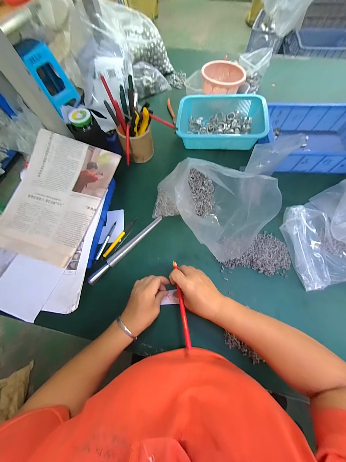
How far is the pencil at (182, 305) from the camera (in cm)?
33.2
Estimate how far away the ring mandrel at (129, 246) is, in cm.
41.4
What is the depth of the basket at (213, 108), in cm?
52.5
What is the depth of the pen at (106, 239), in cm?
42.8
